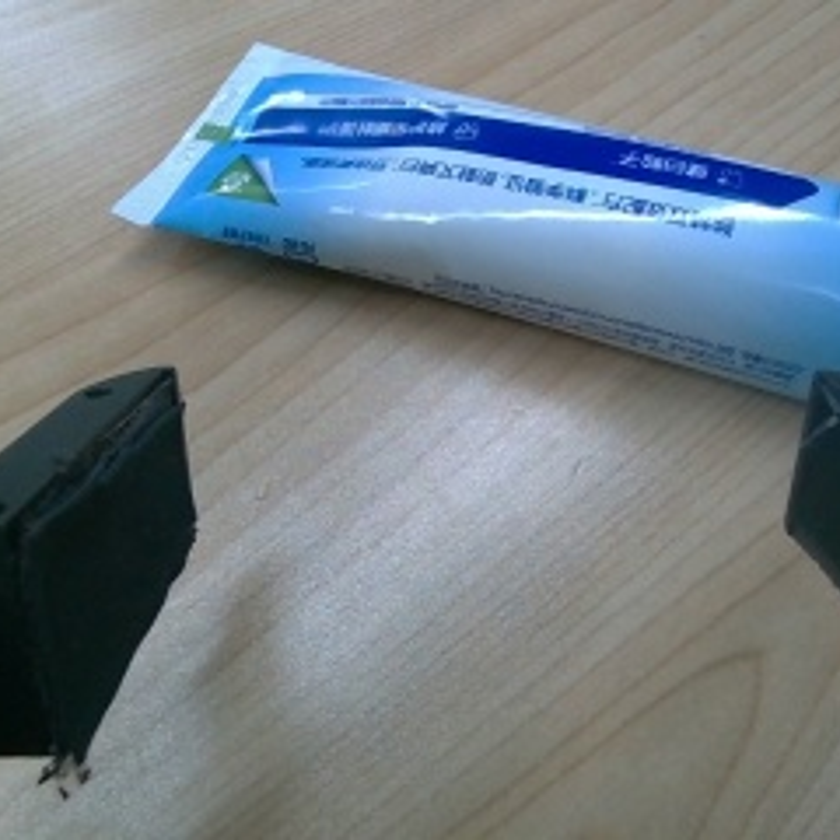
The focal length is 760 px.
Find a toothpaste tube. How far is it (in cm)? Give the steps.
Position in the image: (747, 271)
Edge pixels: (648, 351), (698, 150)
Size in pixels = sqrt((698 - 648)^2 + (351 - 150)^2) = 207 px
Actual size ≈ 3.6 cm
Distance = focal length * actual size / size in pixels = 760 * 3.6 / 207 = 13.2 cm
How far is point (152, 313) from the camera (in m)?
0.15
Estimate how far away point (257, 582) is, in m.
0.13
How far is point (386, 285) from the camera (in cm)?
15.5
